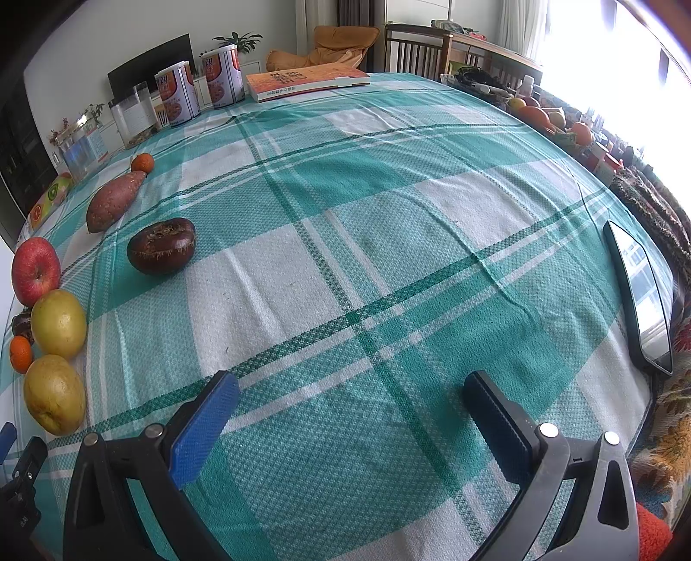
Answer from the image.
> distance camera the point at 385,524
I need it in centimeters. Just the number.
7.6
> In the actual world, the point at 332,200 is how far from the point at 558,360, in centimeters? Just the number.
17.5
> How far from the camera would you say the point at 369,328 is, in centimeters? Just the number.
12.4
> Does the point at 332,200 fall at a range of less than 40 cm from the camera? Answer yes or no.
Yes
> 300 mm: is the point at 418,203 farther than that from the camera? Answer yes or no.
No
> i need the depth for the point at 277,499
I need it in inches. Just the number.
3.2
